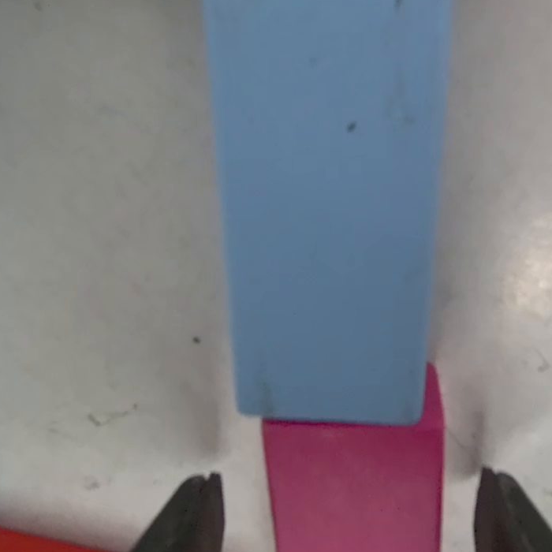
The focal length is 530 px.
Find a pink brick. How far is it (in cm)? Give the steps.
Pixel: (356, 550)
Edge pixels: (272, 520), (441, 520)
Apparent span = 441 − 272 = 169 px
Real span ≈ 2.7 cm
Distance = focal length × real span ÷ apparent span = 530 × 2.7 ÷ 169 = 8.5 cm
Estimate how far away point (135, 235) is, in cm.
8.7
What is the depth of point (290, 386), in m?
0.077
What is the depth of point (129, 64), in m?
0.078
